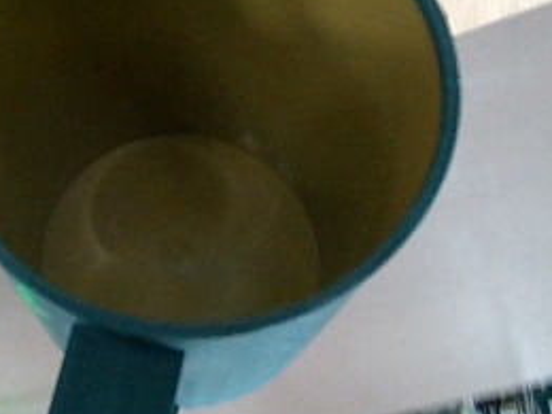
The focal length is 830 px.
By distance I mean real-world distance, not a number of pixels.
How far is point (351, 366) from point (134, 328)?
1244mm

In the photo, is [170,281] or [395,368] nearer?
[170,281]

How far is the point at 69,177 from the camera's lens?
0.187 m

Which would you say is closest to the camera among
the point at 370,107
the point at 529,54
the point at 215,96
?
the point at 370,107

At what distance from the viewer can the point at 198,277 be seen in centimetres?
18.8

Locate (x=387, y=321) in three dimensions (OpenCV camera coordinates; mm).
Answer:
(152, 162, 1188)

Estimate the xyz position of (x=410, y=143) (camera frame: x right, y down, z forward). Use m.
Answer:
(0.021, -0.010, 0.139)

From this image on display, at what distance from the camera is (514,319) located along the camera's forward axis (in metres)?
1.279

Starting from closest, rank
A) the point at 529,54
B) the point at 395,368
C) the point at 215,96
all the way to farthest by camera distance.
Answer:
1. the point at 215,96
2. the point at 529,54
3. the point at 395,368

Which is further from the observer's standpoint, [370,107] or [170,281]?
[170,281]

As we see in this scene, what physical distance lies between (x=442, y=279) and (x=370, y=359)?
272mm

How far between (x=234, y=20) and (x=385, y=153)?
0.038m

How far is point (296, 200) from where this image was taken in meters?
0.192

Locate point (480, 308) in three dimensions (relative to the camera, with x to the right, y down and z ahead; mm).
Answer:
(284, 145, 1212)

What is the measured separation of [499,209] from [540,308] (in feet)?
1.141

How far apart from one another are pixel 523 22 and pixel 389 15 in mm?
601

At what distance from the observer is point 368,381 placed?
1399 millimetres

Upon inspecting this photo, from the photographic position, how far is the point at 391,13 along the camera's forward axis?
13.4cm

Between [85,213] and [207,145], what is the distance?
0.033 metres

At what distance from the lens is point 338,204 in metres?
0.174

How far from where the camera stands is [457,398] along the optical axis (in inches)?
62.46

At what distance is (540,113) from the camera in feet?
2.673
